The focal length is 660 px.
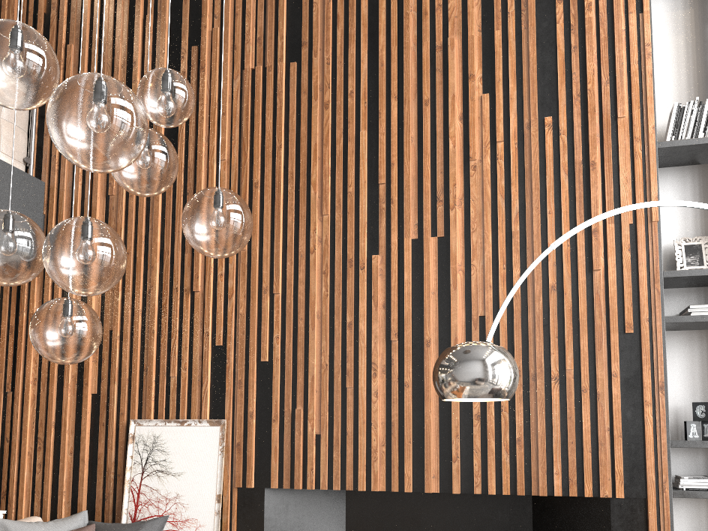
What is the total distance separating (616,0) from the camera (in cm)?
433

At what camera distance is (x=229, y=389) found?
4362 millimetres

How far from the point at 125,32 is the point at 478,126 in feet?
9.21

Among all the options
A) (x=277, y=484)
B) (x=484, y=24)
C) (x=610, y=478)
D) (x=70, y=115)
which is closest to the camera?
(x=70, y=115)

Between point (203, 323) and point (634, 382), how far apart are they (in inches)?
110

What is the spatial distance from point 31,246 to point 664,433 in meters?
3.33

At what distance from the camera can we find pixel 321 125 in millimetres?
4668

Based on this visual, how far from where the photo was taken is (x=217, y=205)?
7.19 ft

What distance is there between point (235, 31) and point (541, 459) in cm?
364

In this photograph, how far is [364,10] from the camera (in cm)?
478

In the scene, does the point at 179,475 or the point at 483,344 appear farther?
the point at 179,475

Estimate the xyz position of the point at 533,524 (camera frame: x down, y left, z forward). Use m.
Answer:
(1.68, -1.18, 4.08)

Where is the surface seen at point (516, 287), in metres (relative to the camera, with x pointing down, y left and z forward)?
(0.09, -0.63, 2.55)

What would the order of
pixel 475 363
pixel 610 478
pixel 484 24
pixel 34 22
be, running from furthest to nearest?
1. pixel 34 22
2. pixel 484 24
3. pixel 610 478
4. pixel 475 363

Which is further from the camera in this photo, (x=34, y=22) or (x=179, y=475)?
(x=34, y=22)

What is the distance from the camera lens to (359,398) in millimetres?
4113

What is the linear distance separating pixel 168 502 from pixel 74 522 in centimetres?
58

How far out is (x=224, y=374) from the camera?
4.42 m

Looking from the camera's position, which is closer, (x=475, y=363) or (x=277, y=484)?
(x=475, y=363)

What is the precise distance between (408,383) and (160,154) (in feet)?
7.47

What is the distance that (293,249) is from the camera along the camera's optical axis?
4.51m

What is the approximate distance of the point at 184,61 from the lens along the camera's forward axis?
200 inches

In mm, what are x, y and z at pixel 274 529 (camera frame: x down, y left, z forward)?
(1737, 525, 4140)
